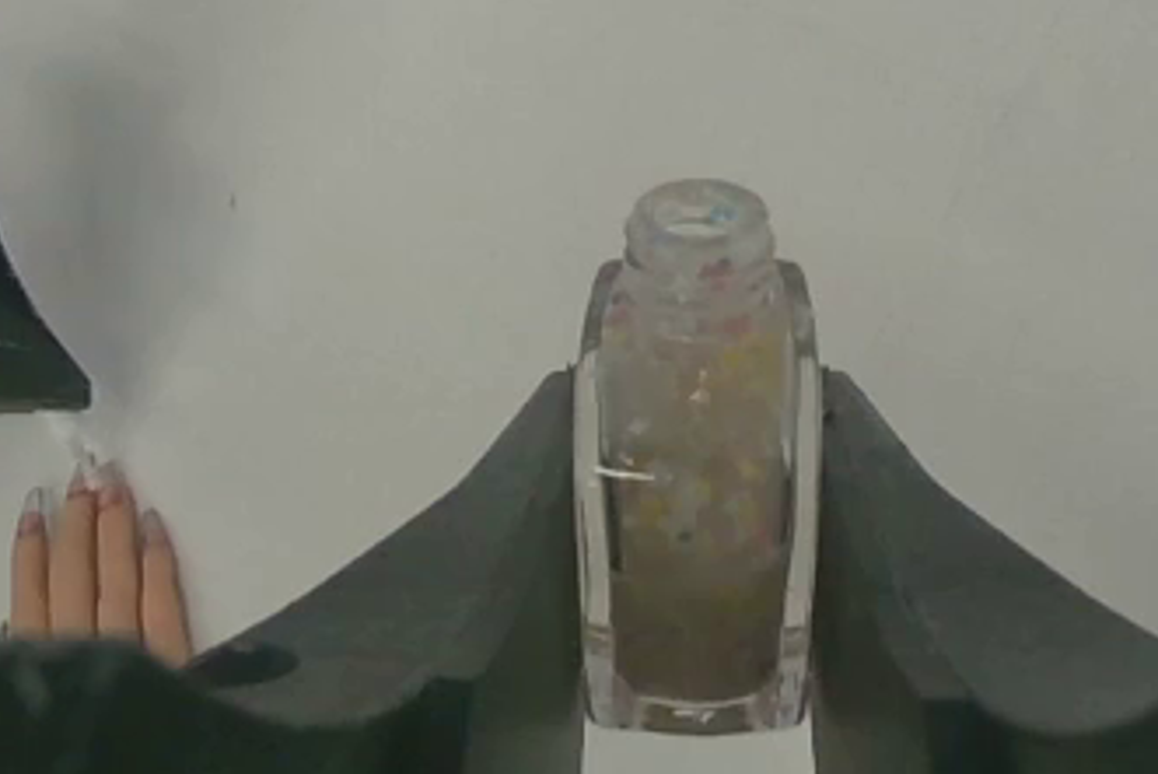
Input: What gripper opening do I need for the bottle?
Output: 2.0 cm
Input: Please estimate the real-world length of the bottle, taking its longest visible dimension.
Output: 4.8 cm
